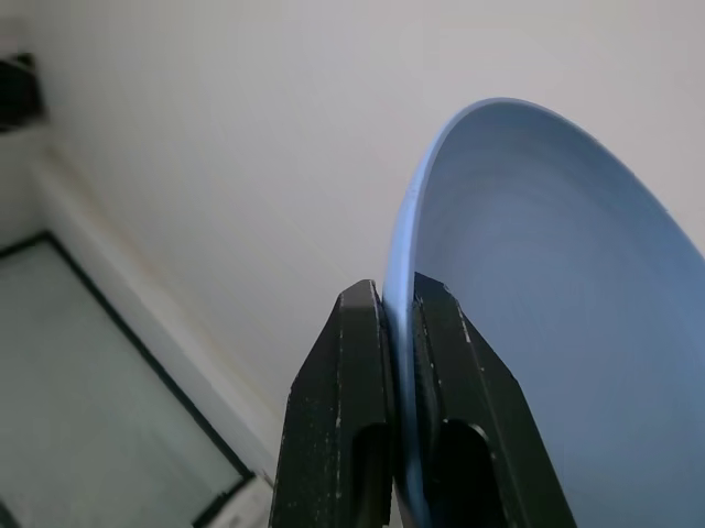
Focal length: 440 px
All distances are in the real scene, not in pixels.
Now find how far the point at (567, 138) is from the point at (419, 503).
15.1 cm

What's the spatial distance between the point at (494, 124) and the point at (662, 309)?
12.0 cm

How far does the point at (676, 383) sit from the point at (614, 202)?
7.7 cm

please estimate depth for the point at (662, 309)
18.5 cm

Along the viewing direction, how far away is the point at (614, 202)?
18.4 cm

